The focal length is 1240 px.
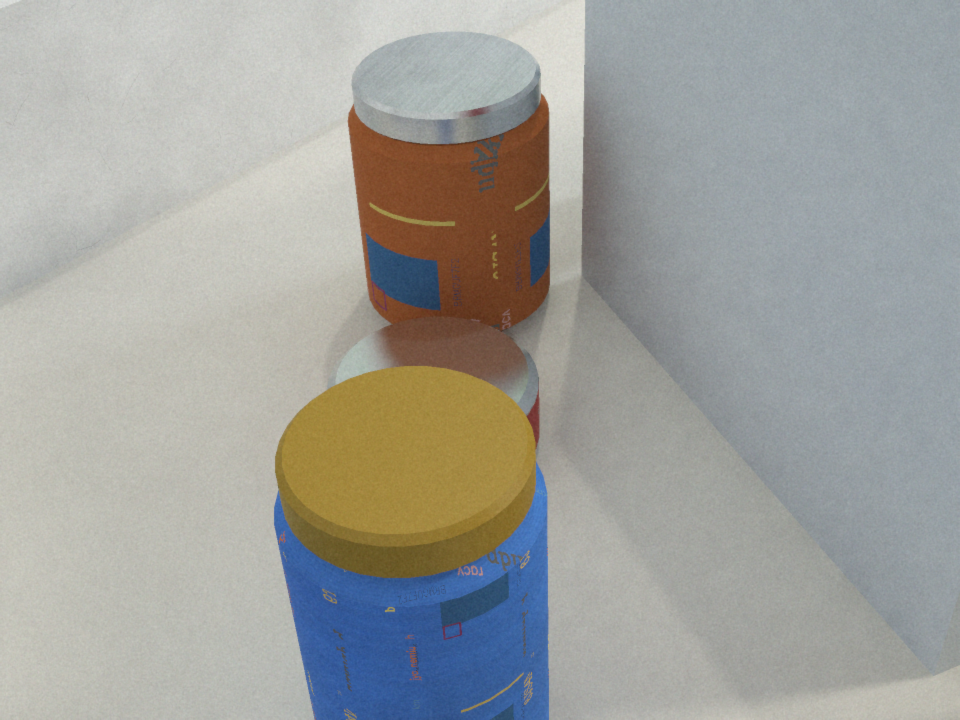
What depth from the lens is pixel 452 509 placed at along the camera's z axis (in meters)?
0.294

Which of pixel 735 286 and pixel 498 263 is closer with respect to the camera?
pixel 735 286

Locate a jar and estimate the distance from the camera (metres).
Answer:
(416,549), 0.290 metres

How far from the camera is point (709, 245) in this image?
0.477 meters

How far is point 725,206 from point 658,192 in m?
0.051

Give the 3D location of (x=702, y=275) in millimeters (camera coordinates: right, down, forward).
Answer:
(87, -33, 489)

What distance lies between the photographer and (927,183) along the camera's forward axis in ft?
1.147

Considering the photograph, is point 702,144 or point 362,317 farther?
point 362,317

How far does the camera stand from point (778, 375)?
0.456 metres

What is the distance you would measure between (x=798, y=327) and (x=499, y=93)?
0.159m

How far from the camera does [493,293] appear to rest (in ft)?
1.800

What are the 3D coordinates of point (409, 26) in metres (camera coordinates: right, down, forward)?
(-0.043, -0.202, 0.754)

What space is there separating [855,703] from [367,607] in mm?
194

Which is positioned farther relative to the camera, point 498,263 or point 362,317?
point 362,317

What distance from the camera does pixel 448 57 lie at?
0.534 m

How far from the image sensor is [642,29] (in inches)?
18.83

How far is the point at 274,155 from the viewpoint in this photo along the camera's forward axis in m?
0.708
